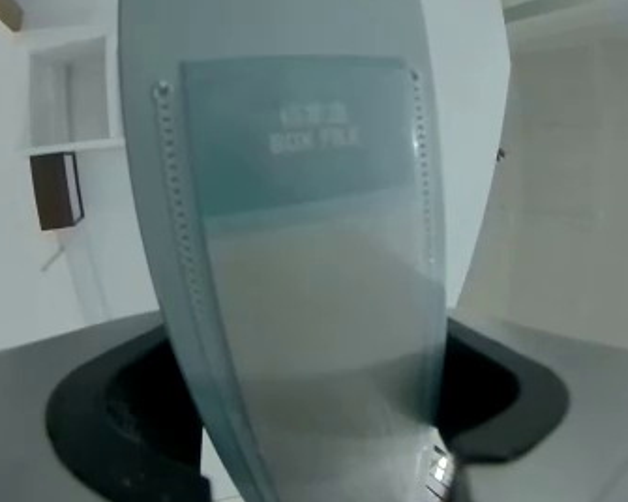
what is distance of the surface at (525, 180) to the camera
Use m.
3.231 m.

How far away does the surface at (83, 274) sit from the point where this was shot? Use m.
0.781 m.

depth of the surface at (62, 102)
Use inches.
22.8 in.

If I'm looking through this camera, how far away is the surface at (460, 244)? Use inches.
74.2 in.

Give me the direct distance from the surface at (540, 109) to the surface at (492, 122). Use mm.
1906 mm.

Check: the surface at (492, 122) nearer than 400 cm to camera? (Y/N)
Y.

